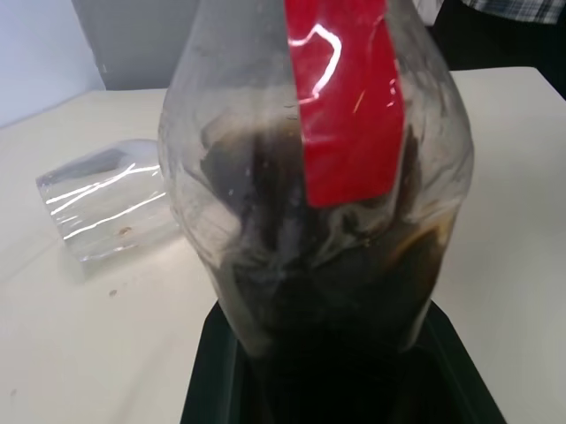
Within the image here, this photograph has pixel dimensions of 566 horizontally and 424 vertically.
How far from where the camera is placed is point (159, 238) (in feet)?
0.811

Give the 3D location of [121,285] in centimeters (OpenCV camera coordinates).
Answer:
(-10.0, 4.6, 21.6)

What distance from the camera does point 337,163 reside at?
0.082 m

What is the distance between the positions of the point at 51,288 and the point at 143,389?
0.111 m

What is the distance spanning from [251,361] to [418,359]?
3.1 centimetres

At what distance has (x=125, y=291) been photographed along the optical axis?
0.211m

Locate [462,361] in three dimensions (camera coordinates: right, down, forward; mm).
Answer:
(32, 26, 61)

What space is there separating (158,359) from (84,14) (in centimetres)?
71.8

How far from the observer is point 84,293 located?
0.701 ft

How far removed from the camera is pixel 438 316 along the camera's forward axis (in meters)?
0.072

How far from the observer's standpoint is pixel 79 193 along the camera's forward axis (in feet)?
0.709

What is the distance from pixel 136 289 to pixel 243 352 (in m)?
0.173

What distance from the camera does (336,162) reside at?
0.268ft

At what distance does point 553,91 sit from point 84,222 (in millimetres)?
497

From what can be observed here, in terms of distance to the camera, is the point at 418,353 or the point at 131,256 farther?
the point at 131,256

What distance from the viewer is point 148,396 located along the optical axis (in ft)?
0.504

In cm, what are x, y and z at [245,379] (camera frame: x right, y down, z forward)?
(-0.6, 2.9, 6.1)

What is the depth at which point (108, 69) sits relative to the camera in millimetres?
692

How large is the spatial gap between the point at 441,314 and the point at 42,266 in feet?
0.856
